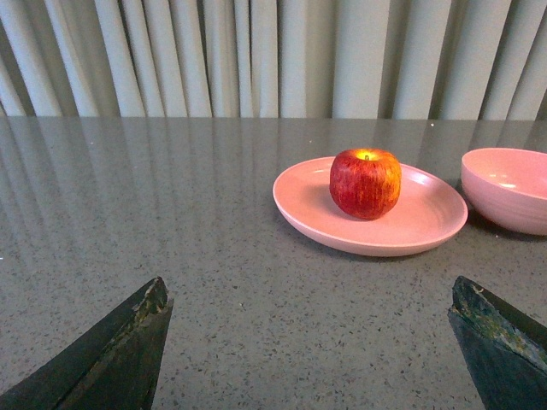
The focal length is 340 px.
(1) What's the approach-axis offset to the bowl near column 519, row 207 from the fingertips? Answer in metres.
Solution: 0.182
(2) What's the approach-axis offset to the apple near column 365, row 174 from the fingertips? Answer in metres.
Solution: 0.211
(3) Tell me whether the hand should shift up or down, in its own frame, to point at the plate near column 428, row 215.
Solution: down
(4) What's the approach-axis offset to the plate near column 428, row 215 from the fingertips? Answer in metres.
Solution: 0.225
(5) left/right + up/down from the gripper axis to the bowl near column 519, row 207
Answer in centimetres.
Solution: right by 20.9 / down by 7.8
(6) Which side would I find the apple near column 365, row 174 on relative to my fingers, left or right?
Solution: right
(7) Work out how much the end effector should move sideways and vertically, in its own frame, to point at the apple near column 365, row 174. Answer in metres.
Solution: right by 0.076 / down by 0.060
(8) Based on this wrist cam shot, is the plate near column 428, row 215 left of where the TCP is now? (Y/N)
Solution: N
